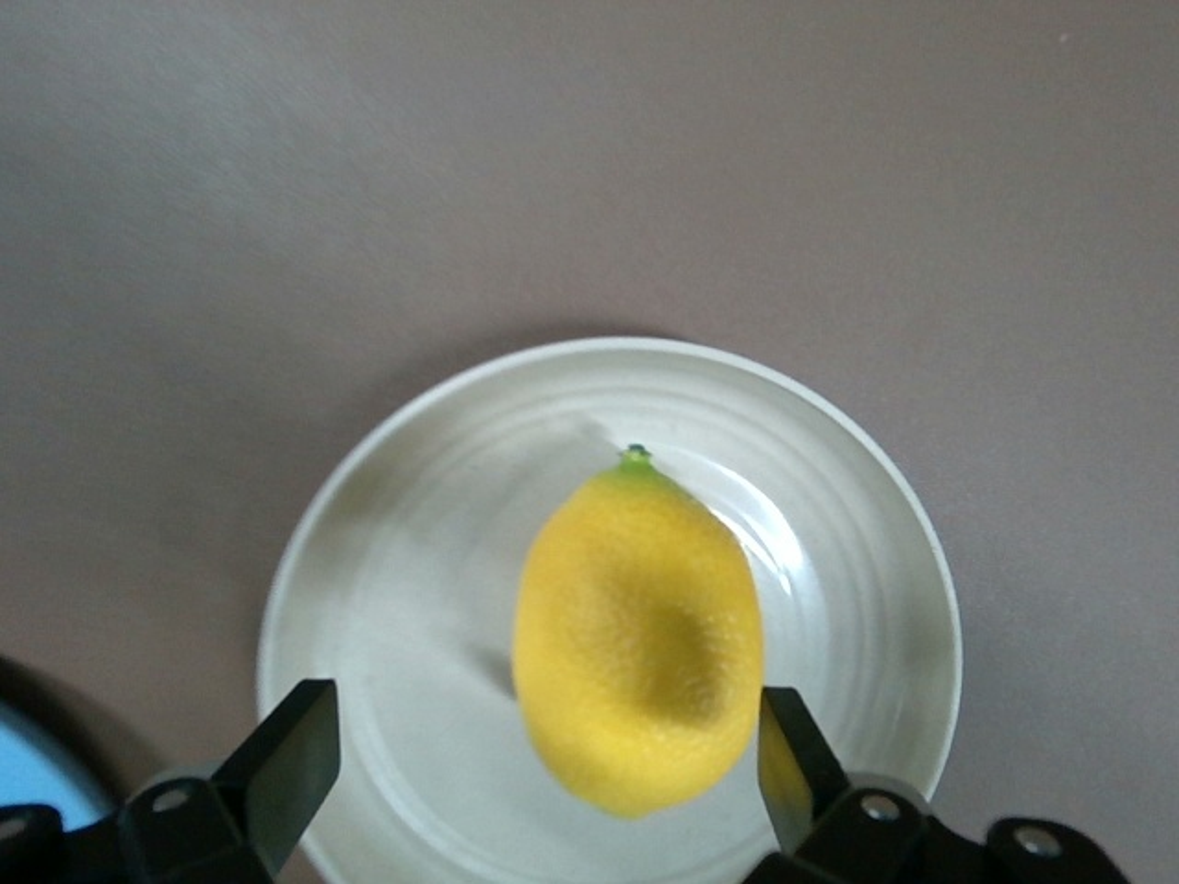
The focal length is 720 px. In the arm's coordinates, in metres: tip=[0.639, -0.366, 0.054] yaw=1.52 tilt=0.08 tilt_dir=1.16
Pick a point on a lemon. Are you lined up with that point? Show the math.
Lemon: pixel (636, 643)
Going straight down, the gripper lands at: (550, 719)
Error right in the picture: about 0.020 m
Error up in the picture: about 0.020 m
Picture right, in the arm's axes = (cos(yaw), sin(yaw)) = (cos(1.52), sin(1.52)) = (0.051, 0.999)
Picture up, in the arm's axes = (-sin(yaw), cos(yaw)) = (-0.999, 0.051)
Move = error right * picture right + error up * picture up = 0.020 * (0.051, 0.999) + 0.020 * (-0.999, 0.051) = (-0.019, 0.021) m
Target = tip + move = (0.639, -0.366) + (-0.019, 0.021) = (0.620, -0.345) m
Length of the move = sqrt((-0.019)^2 + 0.021^2) = 0.028 m
Lined up (within 0.02 m)? 0.028 >= 0.02, so no
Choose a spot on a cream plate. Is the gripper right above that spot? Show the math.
Cream plate: pixel (391, 606)
Going straight down, the gripper lands at: (550, 719)
Error right in the picture: about -0.045 m
Error up in the picture: about 0.013 m
Picture right, in the arm's axes = (cos(yaw), sin(yaw)) = (cos(1.52), sin(1.52)) = (0.051, 0.999)
Picture up, in the arm's axes = (-sin(yaw), cos(yaw)) = (-0.999, 0.051)
Move = error right * picture right + error up * picture up = -0.045 * (0.051, 0.999) + 0.013 * (-0.999, 0.051) = (-0.015, -0.044) m
Target = tip + move = (0.639, -0.366) + (-0.015, -0.044) = (0.624, -0.410) m
Length of the move = sqrt((-0.015)^2 + (-0.044)^2) = 0.046 m
Lined up (within 0.02 m)? 0.046 >= 0.02, so no
